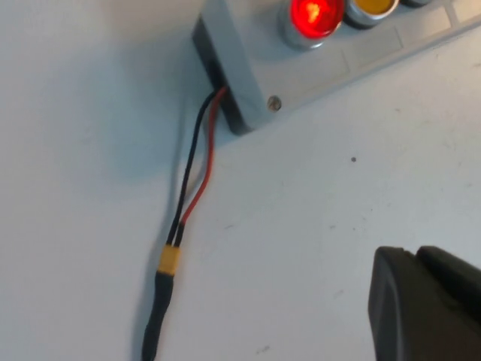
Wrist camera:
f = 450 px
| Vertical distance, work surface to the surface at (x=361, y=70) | 6.8 centimetres |
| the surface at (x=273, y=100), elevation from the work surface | 6.7 centimetres |
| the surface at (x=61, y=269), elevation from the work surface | 0.0 centimetres |
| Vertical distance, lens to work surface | 27.6 centimetres |
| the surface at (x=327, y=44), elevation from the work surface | 6.9 centimetres |
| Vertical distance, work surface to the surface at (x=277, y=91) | 6.7 centimetres |
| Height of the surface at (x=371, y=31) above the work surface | 6.9 centimetres |
